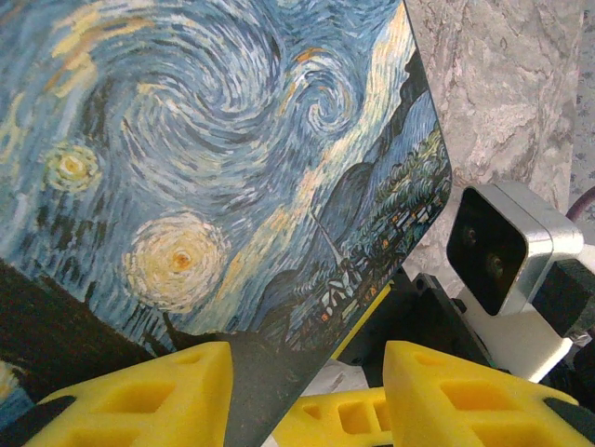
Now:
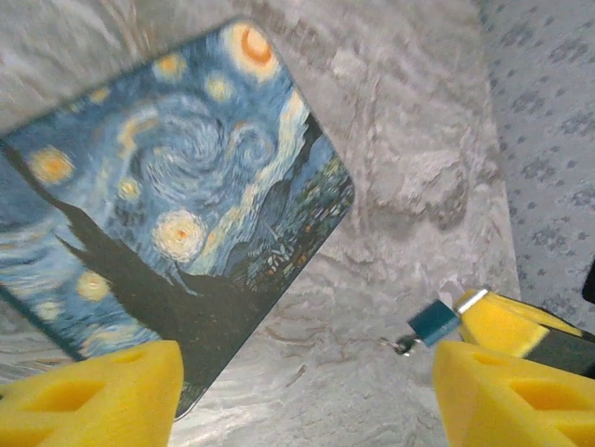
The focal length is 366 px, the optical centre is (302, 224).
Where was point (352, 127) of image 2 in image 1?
[430, 65]
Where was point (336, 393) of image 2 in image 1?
hidden
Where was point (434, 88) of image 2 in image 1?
[526, 17]
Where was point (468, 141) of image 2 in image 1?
[548, 92]
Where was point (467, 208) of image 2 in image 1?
[532, 176]
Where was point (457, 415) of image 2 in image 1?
on the gripper
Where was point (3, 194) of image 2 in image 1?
out of view
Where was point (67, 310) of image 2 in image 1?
out of view
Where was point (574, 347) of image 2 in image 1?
out of view
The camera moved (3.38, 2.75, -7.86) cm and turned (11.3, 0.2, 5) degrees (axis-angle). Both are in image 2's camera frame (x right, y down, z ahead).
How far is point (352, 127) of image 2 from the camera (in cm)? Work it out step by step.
Match in image 1: (430, 65)
Lens distortion: small
Without the rotation = (430, 65) rotated by (-11.3, -0.2, -5) degrees = (410, 135)
Shift in x = 410 - 352 = 58 px
Pixels from centre = 410 - 302 = 108 px
Depth = (focal length · move right - pixels from centre · move ahead) / shift = (366 · 3.38 - 108 · (-7.86)) / 58 = (1237.08 - (-848.88)) / 58 = 2085.96 / 58 = 36.0 cm
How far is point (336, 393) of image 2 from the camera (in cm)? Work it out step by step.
Match in image 1: hidden, so can't triangulate
Depth by eye ≈ 31.3 cm
